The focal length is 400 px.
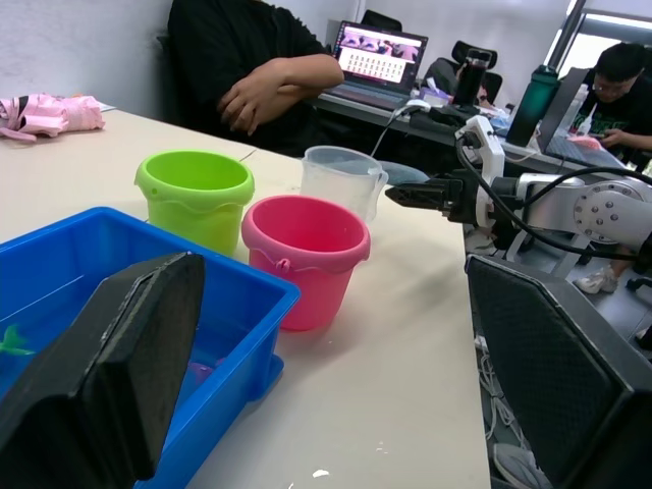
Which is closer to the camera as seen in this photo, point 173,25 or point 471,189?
point 471,189

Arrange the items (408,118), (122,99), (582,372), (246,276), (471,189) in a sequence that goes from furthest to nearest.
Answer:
(408,118)
(122,99)
(471,189)
(246,276)
(582,372)

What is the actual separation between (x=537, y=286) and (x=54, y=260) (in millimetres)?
333

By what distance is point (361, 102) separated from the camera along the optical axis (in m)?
1.27

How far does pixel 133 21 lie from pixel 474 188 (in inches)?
33.20

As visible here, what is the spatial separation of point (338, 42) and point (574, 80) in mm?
802

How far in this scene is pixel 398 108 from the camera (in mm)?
1267

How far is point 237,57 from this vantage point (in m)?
0.97

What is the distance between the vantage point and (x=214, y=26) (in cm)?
93.2

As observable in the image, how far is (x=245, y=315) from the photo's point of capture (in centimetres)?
30.4

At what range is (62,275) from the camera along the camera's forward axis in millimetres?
313

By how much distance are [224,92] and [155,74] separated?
18.8 cm

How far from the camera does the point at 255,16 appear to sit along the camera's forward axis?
3.317 feet

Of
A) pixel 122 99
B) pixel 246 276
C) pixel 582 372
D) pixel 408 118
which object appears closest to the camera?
pixel 582 372

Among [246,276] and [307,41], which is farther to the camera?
[307,41]

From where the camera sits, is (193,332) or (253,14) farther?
(253,14)

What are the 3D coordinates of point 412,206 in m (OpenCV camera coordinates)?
(0.112, -0.046, 0.491)

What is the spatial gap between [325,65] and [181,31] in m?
0.35

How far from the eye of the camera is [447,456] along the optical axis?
11.08 inches

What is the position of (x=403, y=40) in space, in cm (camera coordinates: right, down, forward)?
(29.3, -71.6, 139.2)

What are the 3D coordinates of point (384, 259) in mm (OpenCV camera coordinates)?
(78, 19, 491)

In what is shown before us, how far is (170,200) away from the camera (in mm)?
361

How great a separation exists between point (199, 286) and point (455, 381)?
0.31 meters
